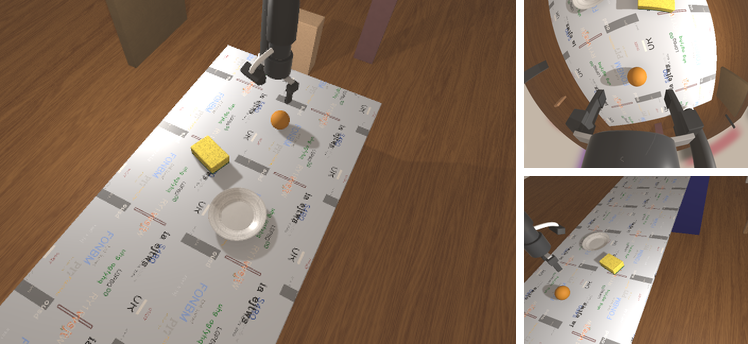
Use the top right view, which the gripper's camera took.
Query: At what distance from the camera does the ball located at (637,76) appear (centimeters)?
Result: ~26.5 centimeters
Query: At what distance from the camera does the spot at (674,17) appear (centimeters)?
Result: ~22.0 centimeters
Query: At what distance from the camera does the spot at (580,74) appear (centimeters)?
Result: ~33.8 centimeters
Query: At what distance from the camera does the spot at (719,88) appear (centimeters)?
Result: ~113.6 centimeters
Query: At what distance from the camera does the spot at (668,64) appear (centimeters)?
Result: ~30.6 centimeters
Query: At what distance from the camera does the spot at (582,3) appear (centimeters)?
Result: ~18.0 centimeters
